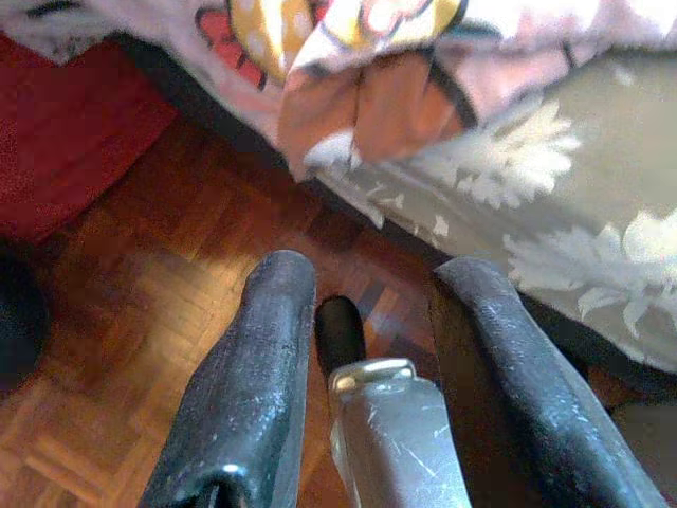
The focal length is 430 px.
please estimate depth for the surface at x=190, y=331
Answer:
657 mm
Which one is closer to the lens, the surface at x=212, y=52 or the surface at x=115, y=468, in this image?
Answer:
the surface at x=212, y=52
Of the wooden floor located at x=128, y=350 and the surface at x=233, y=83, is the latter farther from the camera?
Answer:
no
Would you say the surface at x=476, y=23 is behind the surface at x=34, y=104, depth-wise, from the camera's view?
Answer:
no
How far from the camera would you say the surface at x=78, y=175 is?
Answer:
587 mm
